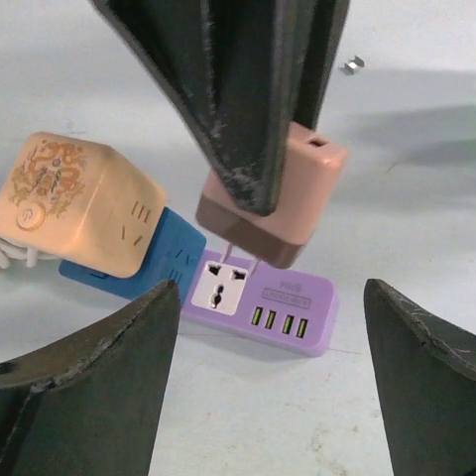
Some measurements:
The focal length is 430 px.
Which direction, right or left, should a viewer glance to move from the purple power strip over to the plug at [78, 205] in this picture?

left

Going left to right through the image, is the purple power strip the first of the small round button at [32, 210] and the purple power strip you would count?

no

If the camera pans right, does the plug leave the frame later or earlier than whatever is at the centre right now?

earlier

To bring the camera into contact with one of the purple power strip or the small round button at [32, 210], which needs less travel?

the small round button

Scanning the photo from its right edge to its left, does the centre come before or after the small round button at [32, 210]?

before

